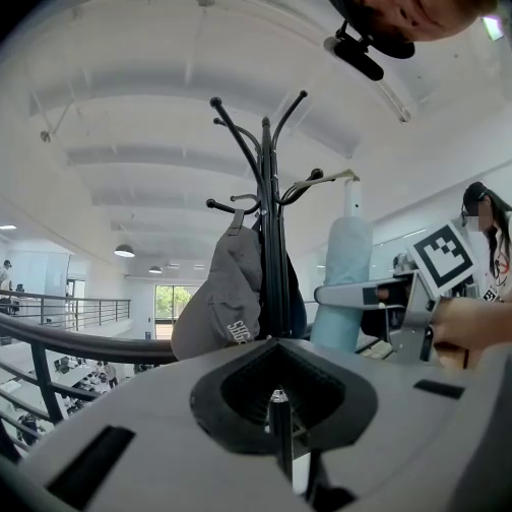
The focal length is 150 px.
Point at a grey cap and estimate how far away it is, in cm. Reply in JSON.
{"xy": [221, 315], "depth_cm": 20.2}
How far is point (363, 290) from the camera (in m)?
0.162
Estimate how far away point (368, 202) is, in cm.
226.5
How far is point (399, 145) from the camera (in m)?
1.676
